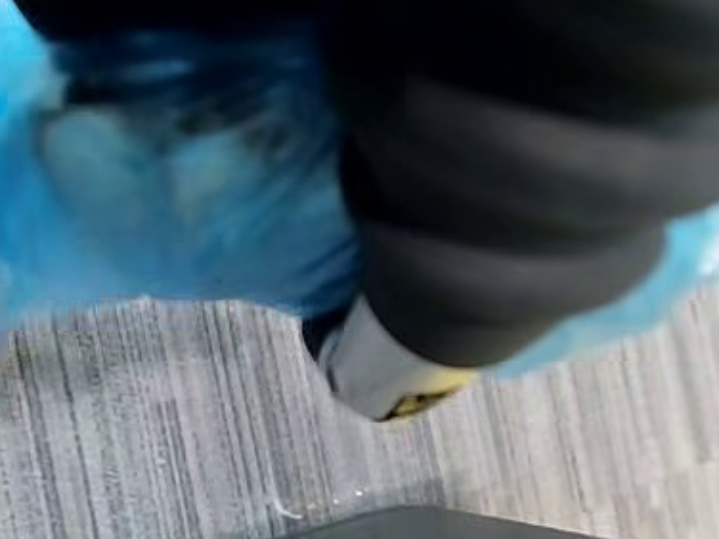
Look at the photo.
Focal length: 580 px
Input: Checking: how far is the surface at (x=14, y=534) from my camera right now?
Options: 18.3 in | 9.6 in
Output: 18.3 in
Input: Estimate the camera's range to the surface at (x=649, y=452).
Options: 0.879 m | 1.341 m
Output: 0.879 m
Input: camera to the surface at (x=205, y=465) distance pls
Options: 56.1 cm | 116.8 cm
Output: 56.1 cm
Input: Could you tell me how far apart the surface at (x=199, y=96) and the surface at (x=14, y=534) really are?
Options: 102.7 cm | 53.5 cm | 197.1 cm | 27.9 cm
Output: 53.5 cm
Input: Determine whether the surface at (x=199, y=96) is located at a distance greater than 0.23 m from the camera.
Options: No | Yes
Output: No
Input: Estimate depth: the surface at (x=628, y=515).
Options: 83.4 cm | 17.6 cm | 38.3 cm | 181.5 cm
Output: 83.4 cm
